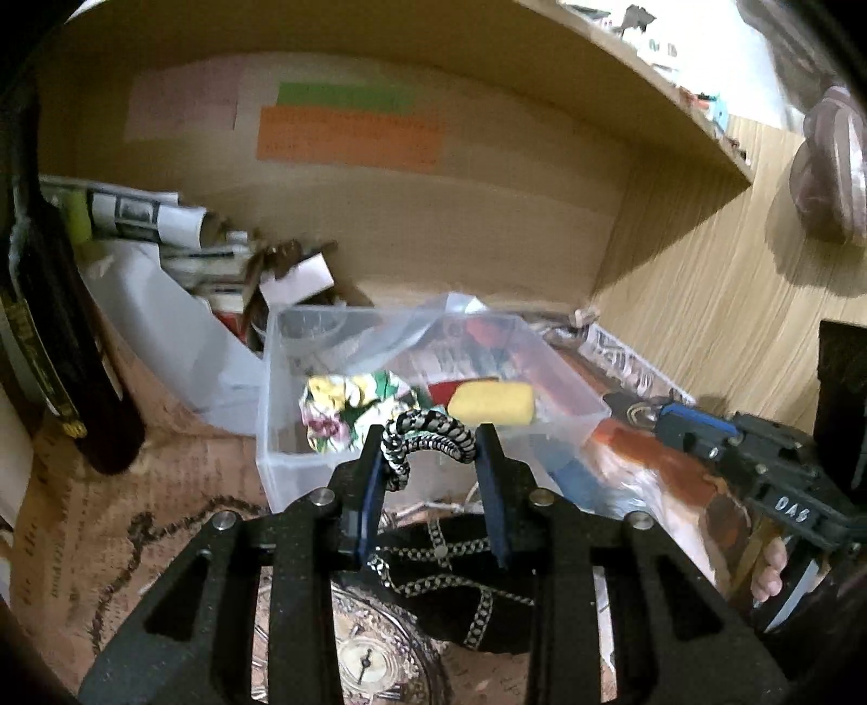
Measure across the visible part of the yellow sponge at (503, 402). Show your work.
Actual span ≈ 6.6 cm
Endpoints: (448, 404), (534, 401)
Apparent span = √((534 - 448)² + (404 - 401)²) = 86 px
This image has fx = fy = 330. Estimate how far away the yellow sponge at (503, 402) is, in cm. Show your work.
Depth = focal length × actual span / apparent span = 330 × 6.6 / 86 = 25.3 cm
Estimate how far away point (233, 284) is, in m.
0.25
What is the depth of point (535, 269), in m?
0.47
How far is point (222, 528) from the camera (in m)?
0.06
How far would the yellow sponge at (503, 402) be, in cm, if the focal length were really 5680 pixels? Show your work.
Depth = focal length × actual span / apparent span = 5680 × 6.6 / 86 = 435.9 cm
